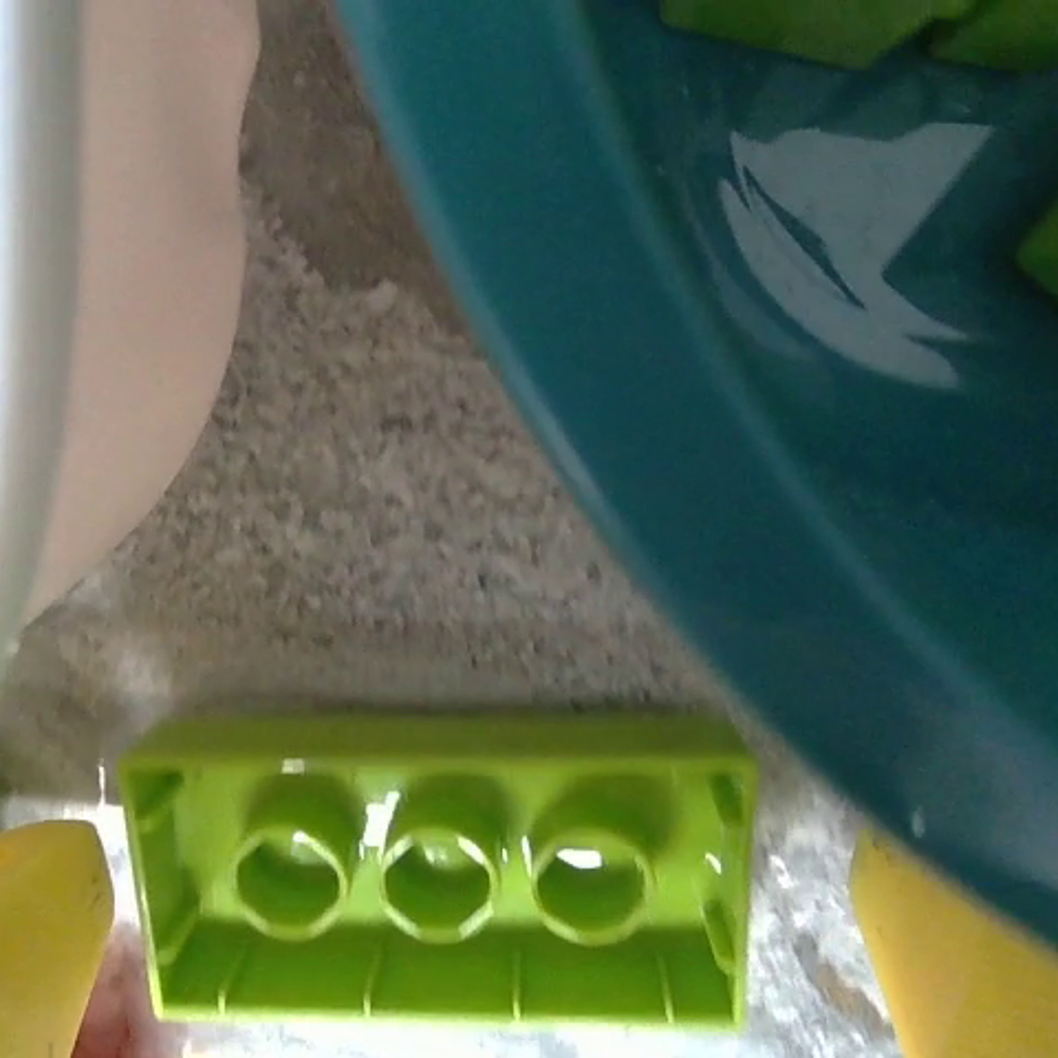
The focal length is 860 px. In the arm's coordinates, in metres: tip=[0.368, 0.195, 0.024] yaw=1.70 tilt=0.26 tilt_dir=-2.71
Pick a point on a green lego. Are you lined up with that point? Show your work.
Green lego: pixel (470, 869)
Where the gripper would land: (479, 855)
Offset right in the image ~ -0.001 m
Offset up in the image ~ -0.002 m
Image right, in the arm's axes = (cos(yaw), sin(yaw)) = (cos(1.70), sin(1.70)) = (-0.129, 0.992)
Image up, in the arm's axes = (-sin(yaw), cos(yaw)) = (-0.992, -0.129)
Move = offset right * image right + offset up * image up = -0.001 * (-0.129, 0.992) + (-0.002) * (-0.992, -0.129) = (0.002, -0.001) m
Target = tip + move = (0.368, 0.195) + (0.002, -0.001) = (0.370, 0.194) m
Length of the move = sqrt(0.002**2 + (-0.001)**2) = 0.002 m
Lined up (within 0.02 m)? 0.002 < 0.02, so yes
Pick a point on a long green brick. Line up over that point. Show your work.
Long green brick: pixel (816, 38)
Where the gripper would land: (479, 855)
Offset right in the image ~ 0.029 m
Offset up in the image ~ 0.079 m
Image right, in the arm's axes = (cos(yaw), sin(yaw)) = (cos(1.70), sin(1.70)) = (-0.129, 0.992)
Image up, in the arm's axes = (-sin(yaw), cos(yaw)) = (-0.992, -0.129)
Move = offset right * image right + offset up * image up = 0.029 * (-0.129, 0.992) + 0.079 * (-0.992, -0.129) = (-0.082, 0.019) m
Target = tip + move = (0.368, 0.195) + (-0.082, 0.019) = (0.286, 0.214) m
Length of the move = sqrt((-0.082)**2 + 0.019**2) = 0.084 m
Already lined up (within 0.02 m)? 0.084 >= 0.02, so no
